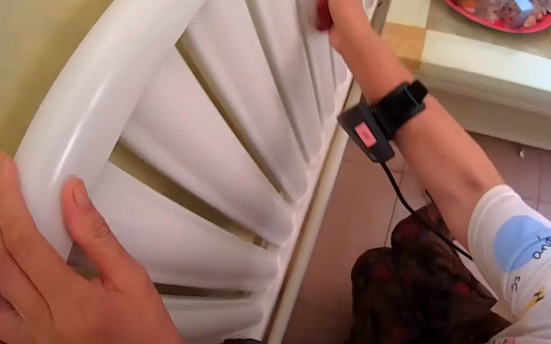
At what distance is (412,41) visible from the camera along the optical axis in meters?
0.628

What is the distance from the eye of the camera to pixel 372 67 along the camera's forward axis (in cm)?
32.6

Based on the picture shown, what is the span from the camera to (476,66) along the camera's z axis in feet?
1.819

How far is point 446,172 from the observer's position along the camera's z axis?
0.299 metres

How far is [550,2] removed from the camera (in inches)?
20.34

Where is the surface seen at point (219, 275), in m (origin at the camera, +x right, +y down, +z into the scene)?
(-0.069, 0.122, 0.379)

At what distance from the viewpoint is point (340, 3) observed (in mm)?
334

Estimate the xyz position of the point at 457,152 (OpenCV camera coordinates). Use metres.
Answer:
(0.176, -0.016, 0.292)

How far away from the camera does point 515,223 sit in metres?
0.227

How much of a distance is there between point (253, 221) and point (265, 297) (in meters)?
0.186

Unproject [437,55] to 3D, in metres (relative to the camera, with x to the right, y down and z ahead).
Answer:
(0.327, -0.233, 0.591)

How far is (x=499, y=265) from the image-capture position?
0.225m

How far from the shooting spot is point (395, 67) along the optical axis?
1.039 ft

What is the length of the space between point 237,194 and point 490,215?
258 millimetres
